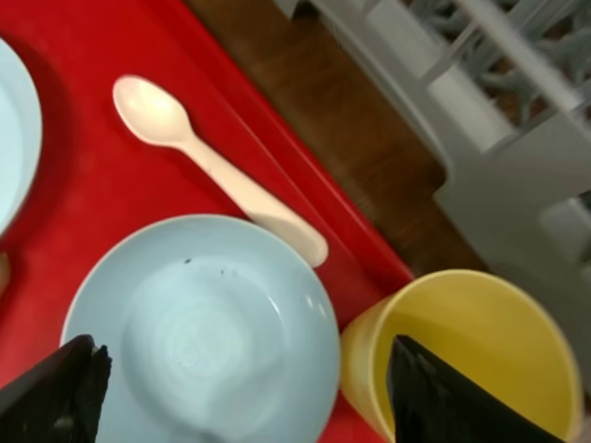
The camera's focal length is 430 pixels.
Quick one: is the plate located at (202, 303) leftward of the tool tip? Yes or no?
Yes.

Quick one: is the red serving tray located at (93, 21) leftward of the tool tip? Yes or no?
Yes.

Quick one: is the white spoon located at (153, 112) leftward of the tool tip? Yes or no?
Yes.

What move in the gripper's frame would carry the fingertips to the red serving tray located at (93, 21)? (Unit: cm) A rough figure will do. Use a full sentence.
Measured from the fingertips in the tool frame, the red serving tray located at (93, 21) lies 10 cm to the left, 6 cm up and 24 cm forward.

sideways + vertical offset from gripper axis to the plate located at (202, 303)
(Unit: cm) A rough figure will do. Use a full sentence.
The alignment correction needed for the plate located at (202, 303) in the end effector's frame is 2 cm to the left and 8 cm down.

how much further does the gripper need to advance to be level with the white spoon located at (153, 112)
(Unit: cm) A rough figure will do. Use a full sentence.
The white spoon located at (153, 112) lies ahead of the gripper tips, along the gripper axis, by 18 cm.

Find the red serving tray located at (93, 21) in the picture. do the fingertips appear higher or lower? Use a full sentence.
In the picture, the fingertips appear lower than the red serving tray located at (93, 21).

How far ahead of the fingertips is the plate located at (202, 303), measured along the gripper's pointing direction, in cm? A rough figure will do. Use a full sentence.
Along where the gripper points, the separation between its tips and the plate located at (202, 303) is 11 cm.

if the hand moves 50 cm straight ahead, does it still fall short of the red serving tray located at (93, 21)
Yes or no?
No.

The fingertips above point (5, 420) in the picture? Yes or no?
Yes.

